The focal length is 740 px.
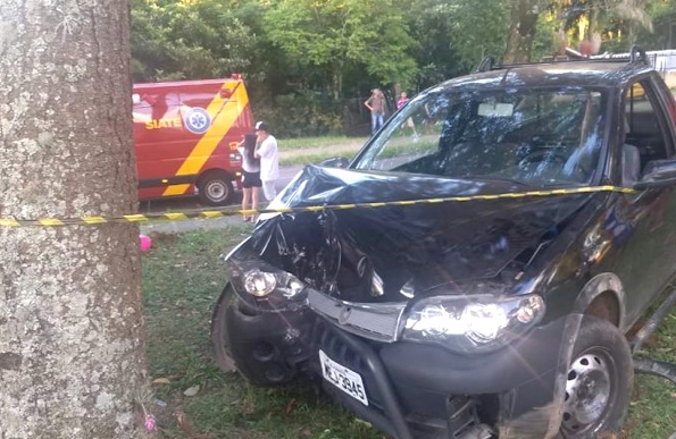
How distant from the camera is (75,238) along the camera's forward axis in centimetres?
293

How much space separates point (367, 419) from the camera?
122 inches

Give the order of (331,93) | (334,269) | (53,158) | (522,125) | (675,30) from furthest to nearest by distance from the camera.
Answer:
(675,30), (331,93), (522,125), (334,269), (53,158)

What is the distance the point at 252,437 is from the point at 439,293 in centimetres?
132

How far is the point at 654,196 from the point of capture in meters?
4.06

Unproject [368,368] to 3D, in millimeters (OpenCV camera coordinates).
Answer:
(125, 602, 2980)

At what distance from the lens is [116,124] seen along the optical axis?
119 inches

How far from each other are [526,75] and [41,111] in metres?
3.05

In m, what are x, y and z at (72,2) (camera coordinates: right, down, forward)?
(-1.00, -0.82, 2.82)

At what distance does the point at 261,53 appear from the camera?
25485 mm

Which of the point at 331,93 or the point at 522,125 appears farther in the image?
the point at 331,93

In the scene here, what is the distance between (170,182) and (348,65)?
45.8 ft

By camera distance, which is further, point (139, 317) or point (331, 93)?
point (331, 93)

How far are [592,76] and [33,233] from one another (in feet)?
10.7

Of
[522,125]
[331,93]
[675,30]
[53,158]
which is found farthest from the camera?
[675,30]

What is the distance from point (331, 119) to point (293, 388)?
2217 centimetres

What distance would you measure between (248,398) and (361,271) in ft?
4.00

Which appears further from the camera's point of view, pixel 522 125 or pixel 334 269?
pixel 522 125

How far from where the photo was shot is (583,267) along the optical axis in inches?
126

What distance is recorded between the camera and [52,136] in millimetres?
2855

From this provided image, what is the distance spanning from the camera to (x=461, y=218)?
3.50 m

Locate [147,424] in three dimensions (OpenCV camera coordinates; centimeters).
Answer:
(-81, 88, 320)

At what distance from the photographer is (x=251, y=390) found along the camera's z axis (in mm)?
4139
